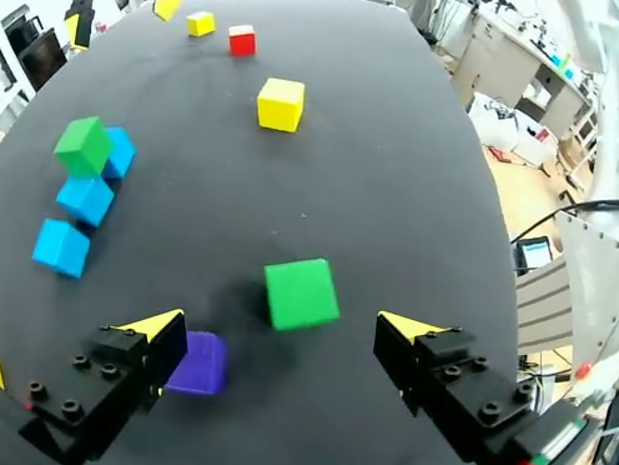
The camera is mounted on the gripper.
Prompt: Kindly provide the distance between the loose green cube at (301,295) and the purple cube at (199,361). Roughly is fine.
Response: It comes to 6 centimeters.

Prompt: Quick check: the loose green cube at (301,295) wider than 7 centimeters?
Response: no

Prompt: Guess how far the loose green cube at (301,295) is from the lens. Roughly is fine.
Response: 12 centimeters or so.

Prompt: Give me the depth of the purple cube at (199,361). Roughly is fine.
Response: That's 10 centimeters.

